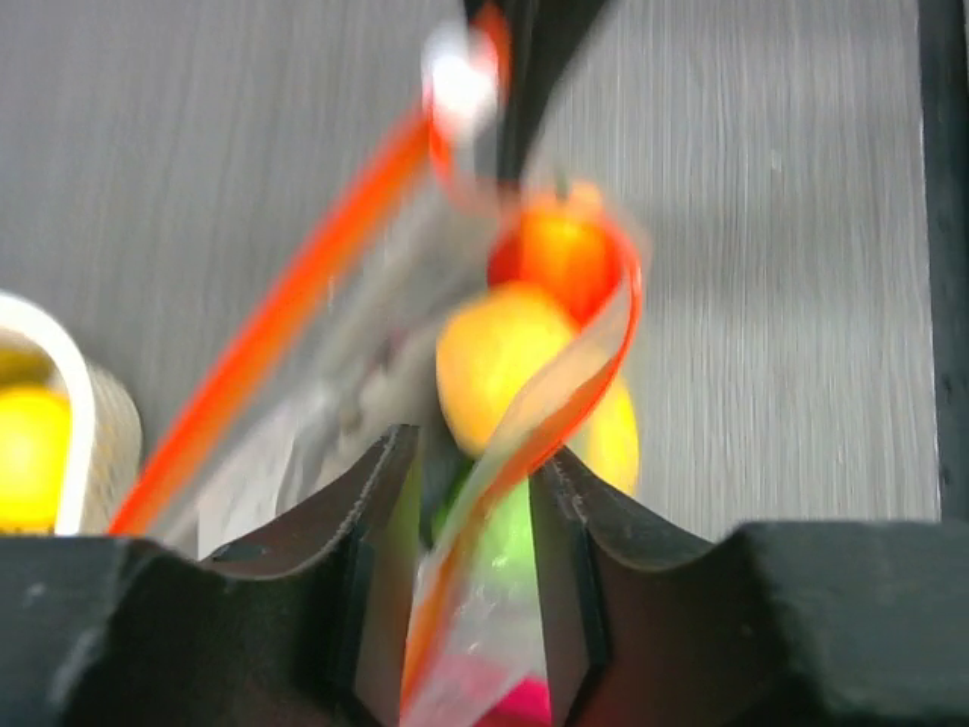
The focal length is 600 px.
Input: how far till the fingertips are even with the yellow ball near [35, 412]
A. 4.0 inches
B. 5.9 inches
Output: A
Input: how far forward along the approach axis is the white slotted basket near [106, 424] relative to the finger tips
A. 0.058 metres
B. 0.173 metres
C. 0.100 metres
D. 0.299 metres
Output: C
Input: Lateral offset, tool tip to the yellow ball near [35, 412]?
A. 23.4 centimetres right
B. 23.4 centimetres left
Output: B
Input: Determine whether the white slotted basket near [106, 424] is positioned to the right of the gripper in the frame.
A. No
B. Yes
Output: A
